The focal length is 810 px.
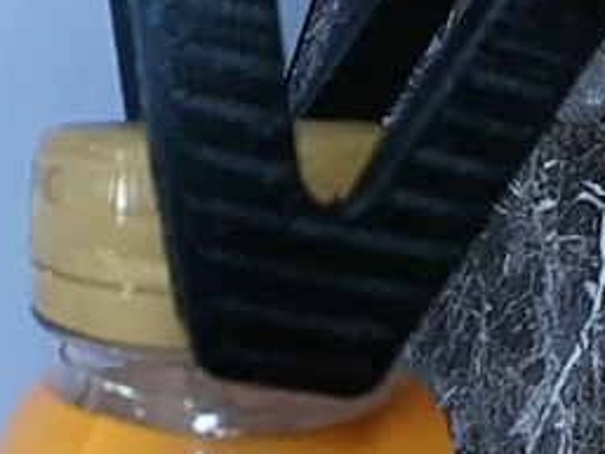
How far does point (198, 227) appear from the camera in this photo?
2.22 inches

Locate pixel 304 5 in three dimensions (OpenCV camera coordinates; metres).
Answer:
(0.002, -0.233, 0.832)

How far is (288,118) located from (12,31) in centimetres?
66.5

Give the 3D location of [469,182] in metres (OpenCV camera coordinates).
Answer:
(0.013, -0.003, 0.060)

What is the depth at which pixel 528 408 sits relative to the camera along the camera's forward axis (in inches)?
17.83

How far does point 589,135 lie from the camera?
0.51 meters

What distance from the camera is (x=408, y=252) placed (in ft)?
0.20

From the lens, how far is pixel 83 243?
0.07 metres

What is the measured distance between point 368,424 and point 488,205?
0.071ft

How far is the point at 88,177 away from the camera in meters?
0.07

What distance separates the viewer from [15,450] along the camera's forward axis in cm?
7.2

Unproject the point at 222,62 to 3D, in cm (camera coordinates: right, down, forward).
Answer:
(-0.5, -1.1, 5.4)

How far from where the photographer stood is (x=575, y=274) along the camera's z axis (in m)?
0.47

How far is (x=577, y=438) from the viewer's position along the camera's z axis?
42.0 centimetres

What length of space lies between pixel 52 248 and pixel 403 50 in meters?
0.06

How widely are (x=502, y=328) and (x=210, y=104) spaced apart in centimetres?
46.4
